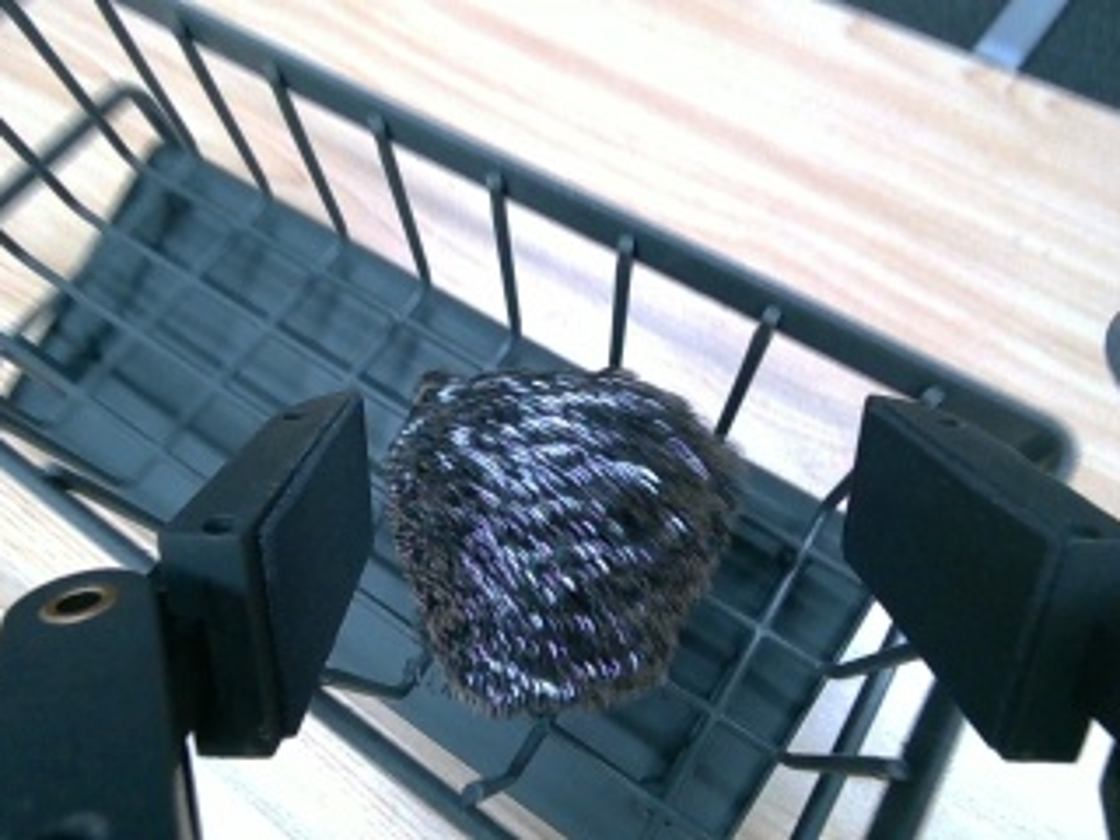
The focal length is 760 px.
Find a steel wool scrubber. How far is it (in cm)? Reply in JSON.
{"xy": [561, 533], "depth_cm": 10.9}
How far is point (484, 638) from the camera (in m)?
0.110
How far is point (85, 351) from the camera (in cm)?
21.3
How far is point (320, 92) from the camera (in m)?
0.147
